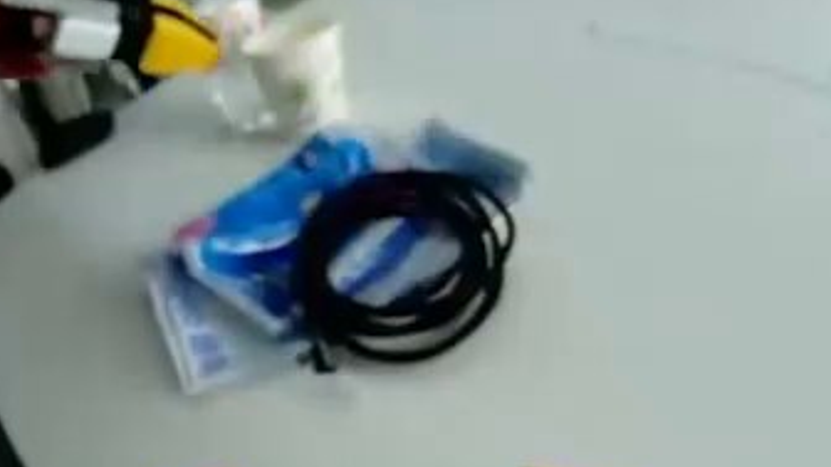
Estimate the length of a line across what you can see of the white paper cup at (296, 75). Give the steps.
Actual span: about 6.3 cm
Endpoints: (256, 80), (342, 71)
Span in pixels = sqrt((342 - 256)^2 + (80 - 71)^2) = 86 px
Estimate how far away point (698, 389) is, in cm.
17.7
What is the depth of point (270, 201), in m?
0.315
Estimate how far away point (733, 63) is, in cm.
36.0
